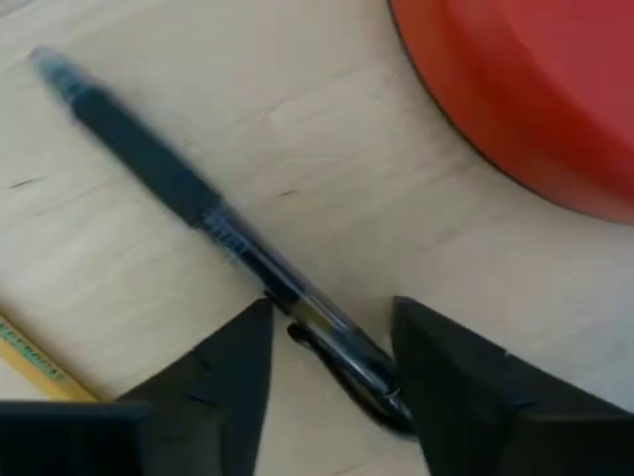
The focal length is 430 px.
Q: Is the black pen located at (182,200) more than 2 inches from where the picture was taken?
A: Yes.
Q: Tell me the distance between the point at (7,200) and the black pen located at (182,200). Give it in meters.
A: 0.04 meters.
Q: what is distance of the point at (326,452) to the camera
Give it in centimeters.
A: 11 centimeters.
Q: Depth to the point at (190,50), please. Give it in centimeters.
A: 10 centimeters.
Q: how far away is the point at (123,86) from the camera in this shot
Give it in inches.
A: 4 inches.
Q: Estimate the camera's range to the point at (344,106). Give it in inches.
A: 4 inches.
